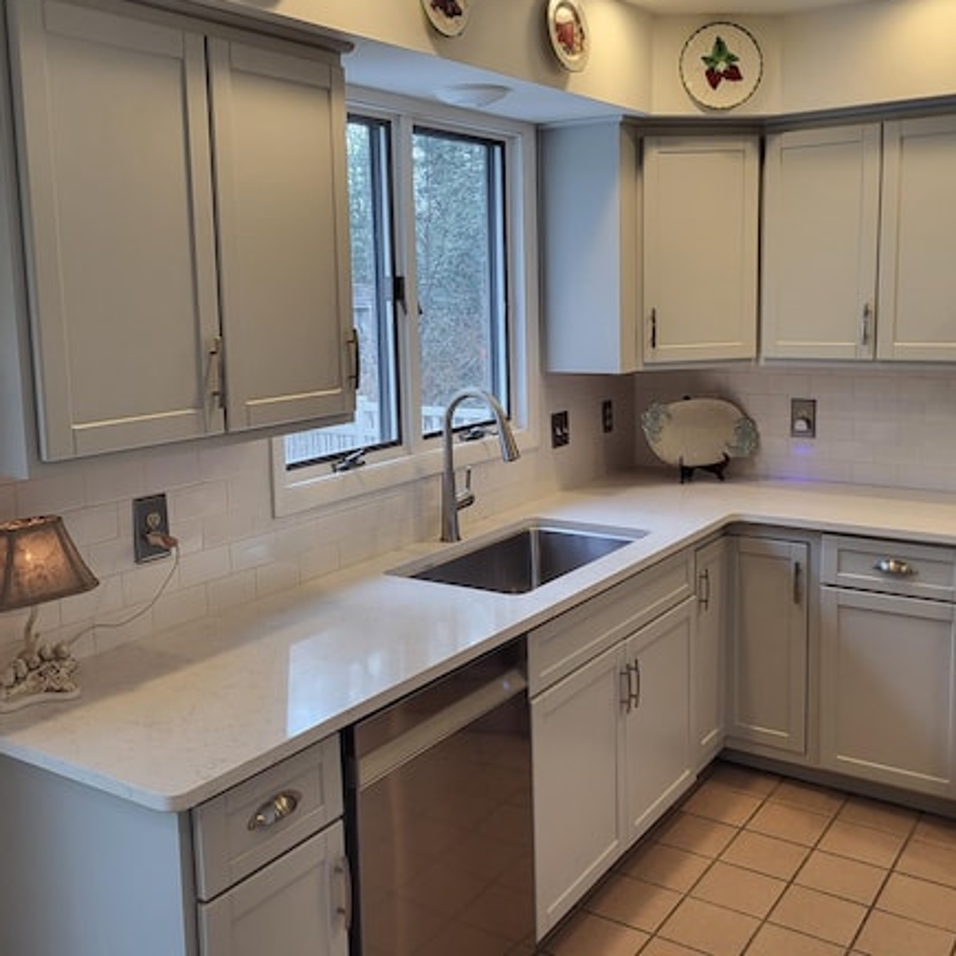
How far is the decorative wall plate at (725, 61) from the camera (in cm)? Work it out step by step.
Edges: (721, 21), (721, 111)
Actual size ≈ 27.6 cm
Size in pixels = 111 − 21 = 90 px
Focal length ≈ 1070 px
Distance = focal length × actual size / size in pixels = 1070 × 27.6 / 90 = 328.1 cm
